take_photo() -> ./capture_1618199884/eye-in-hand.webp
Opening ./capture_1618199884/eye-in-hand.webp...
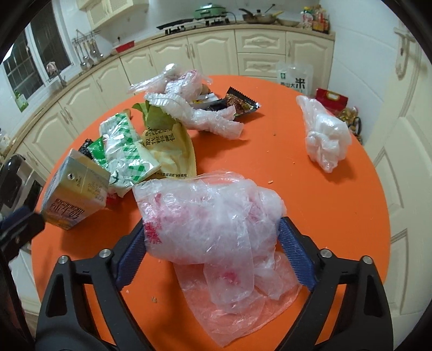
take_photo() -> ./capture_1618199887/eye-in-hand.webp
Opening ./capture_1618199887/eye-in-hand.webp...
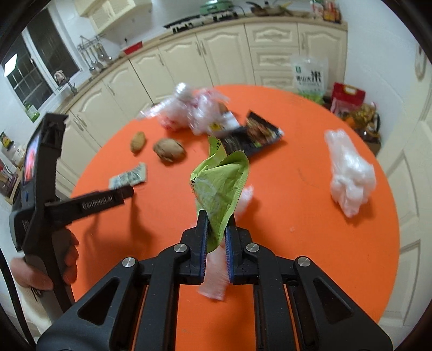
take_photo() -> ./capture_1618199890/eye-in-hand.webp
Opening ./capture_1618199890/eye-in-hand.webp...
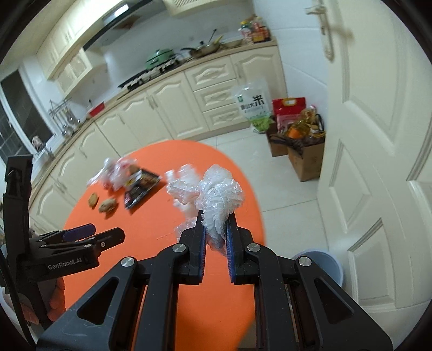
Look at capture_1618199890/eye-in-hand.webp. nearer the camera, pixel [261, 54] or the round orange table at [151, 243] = round orange table at [151, 243]
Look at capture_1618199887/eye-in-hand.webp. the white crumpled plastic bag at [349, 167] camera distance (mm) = 114
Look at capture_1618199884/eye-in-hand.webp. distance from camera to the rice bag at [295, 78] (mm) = 1061
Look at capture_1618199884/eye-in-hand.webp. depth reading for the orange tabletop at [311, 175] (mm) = 145
